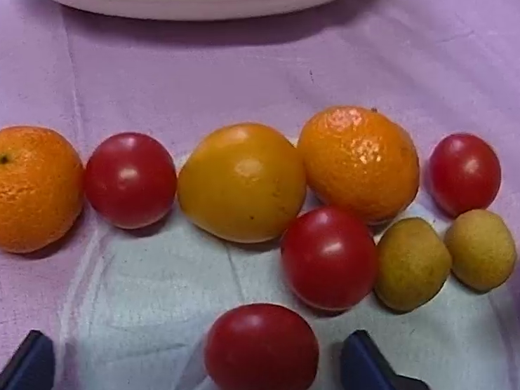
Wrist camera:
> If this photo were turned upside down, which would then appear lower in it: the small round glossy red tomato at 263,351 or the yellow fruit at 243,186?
the yellow fruit
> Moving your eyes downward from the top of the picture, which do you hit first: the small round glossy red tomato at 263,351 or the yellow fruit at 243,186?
the yellow fruit
